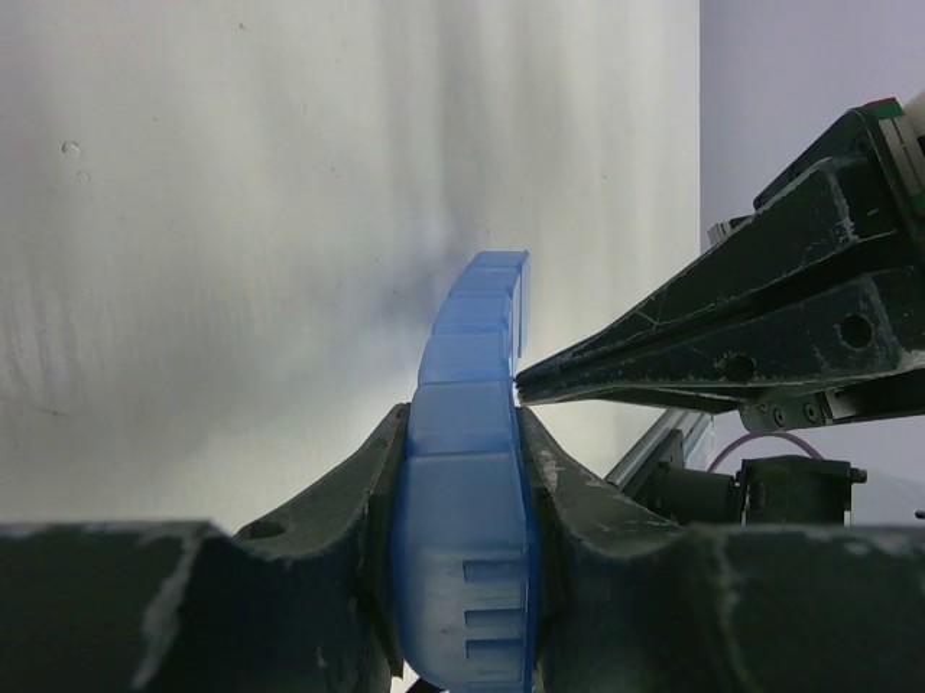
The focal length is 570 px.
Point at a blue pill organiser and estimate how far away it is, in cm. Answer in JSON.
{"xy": [464, 527], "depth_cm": 8.9}
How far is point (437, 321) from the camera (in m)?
0.165
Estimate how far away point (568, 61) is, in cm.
32.3
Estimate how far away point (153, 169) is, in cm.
12.8
